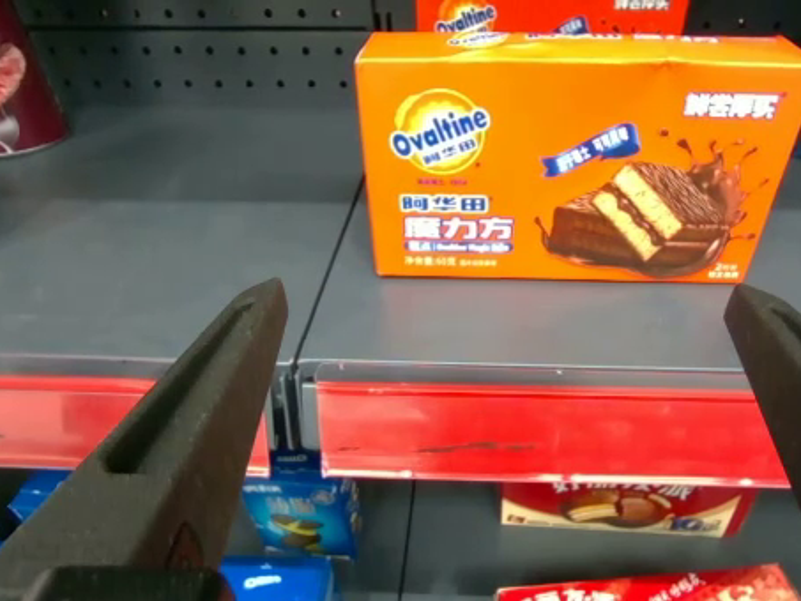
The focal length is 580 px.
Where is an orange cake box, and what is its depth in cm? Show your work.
Location: (575, 156)
Opposite edges: (365, 152), (787, 160)
Size in pixels = sqrt((787 - 365)^2 + (160 - 152)^2) = 422 px
Physical size: about 17.4 cm
Distance = focal length * physical size / size in pixels = 580 * 17.4 / 422 = 23.9 cm
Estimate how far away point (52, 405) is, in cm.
24.4
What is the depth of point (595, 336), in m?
0.246
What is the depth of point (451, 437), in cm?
24.4
